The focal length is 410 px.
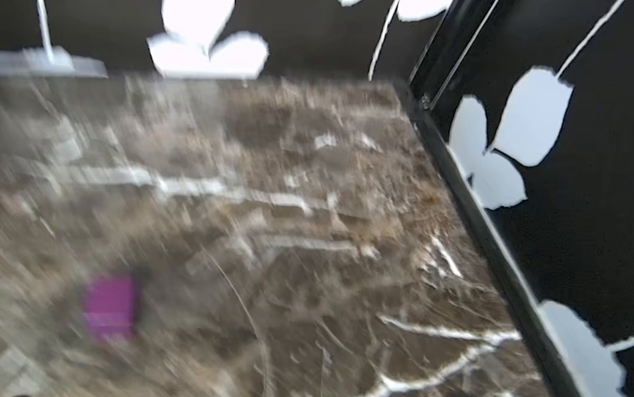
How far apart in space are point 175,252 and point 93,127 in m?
0.152

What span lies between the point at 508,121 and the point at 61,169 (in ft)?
1.416

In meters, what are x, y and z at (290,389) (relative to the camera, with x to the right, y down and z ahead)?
(-0.021, 0.121, 0.289)

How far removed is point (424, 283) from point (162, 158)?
252mm

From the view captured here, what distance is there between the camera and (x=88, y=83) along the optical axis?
1.281ft

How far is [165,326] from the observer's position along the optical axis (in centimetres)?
28.4

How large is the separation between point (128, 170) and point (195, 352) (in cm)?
16.3

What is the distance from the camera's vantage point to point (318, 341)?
314 mm

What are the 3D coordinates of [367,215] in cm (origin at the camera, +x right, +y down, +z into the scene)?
(4.3, 1.4, 39.7)

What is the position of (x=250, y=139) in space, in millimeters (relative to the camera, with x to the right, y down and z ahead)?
(-69, -56, 410)

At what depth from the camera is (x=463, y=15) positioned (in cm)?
47.7

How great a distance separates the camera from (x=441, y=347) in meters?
0.343

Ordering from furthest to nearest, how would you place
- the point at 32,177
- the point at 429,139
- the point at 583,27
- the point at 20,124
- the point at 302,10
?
the point at 429,139 > the point at 302,10 > the point at 583,27 > the point at 20,124 > the point at 32,177

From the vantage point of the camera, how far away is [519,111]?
0.441 metres

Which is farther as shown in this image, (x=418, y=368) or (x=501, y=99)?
(x=501, y=99)

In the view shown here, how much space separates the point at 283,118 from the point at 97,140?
0.192 metres

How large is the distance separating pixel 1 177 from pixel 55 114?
0.267ft

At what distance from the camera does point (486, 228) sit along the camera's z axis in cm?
45.5

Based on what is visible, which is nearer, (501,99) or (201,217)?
(201,217)

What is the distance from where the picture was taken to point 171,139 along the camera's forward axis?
0.381 metres

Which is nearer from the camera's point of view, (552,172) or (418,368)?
(418,368)

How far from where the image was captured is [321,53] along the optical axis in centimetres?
48.6

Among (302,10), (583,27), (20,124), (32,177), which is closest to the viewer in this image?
(32,177)
